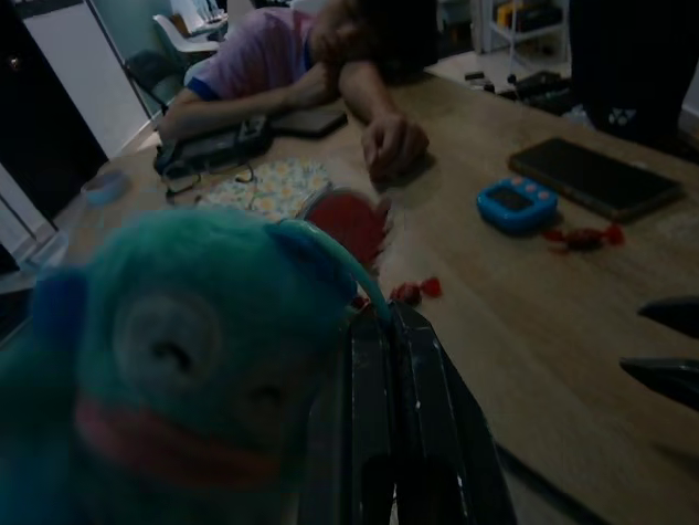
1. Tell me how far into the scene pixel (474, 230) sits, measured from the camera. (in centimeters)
Around 42.3 centimeters.
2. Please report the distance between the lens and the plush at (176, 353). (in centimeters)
Close to 9.7 centimeters.
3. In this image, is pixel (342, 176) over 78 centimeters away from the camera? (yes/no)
No.
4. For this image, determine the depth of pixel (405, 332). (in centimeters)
About 8.6 centimeters.
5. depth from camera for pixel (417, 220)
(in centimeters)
46.0 centimeters from the camera.
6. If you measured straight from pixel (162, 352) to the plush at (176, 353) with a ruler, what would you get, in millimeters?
Somewhere around 3 millimeters.
